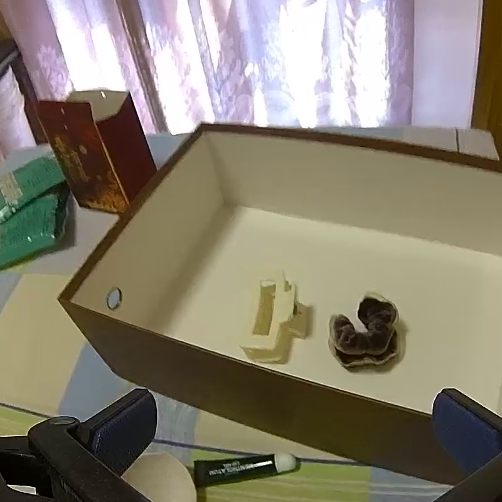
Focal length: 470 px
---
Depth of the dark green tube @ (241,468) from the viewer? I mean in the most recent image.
34.6 centimetres
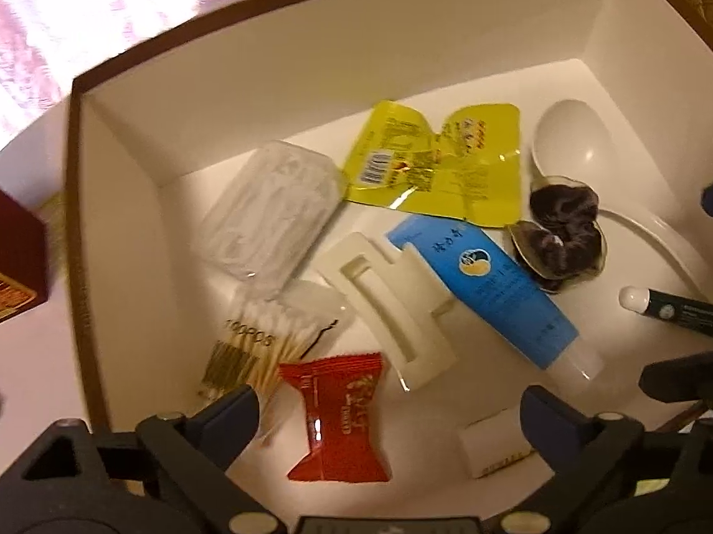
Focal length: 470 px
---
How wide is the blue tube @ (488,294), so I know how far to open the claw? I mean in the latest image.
3.7 centimetres
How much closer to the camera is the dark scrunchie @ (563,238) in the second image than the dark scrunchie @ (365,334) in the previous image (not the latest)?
13.6 centimetres
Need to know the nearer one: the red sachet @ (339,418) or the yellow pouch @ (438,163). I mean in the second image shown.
The red sachet
